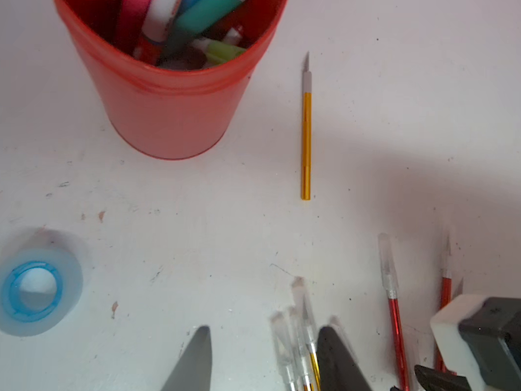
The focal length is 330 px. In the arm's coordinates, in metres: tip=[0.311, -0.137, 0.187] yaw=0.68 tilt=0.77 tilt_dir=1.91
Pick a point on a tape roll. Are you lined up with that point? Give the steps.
Tape roll: at (28, 303)
Where the gripper would land if lowered straight down: (196, 288)
Gap right in the image ≈ -0.112 m
Gap up in the image ≈ -0.006 m
Image right, in the arm's axes = (cos(yaw), sin(yaw)) = (cos(0.68), sin(0.68)) = (0.778, 0.629)
Image up, in the arm's axes = (-sin(yaw), cos(yaw)) = (-0.629, 0.778)
Move = gap right × image right + gap up × image up = -0.112 × (0.778, 0.629) + (-0.006) × (-0.629, 0.778) = (-0.083, -0.075) m
New position = tip + move = (0.311, -0.137) + (-0.083, -0.075) = (0.228, -0.212) m
Distance to move = √((-0.083)² + (-0.075)²) = 0.112 m
Lined up (within 0.02 m)? 0.112 ≥ 0.02, so no
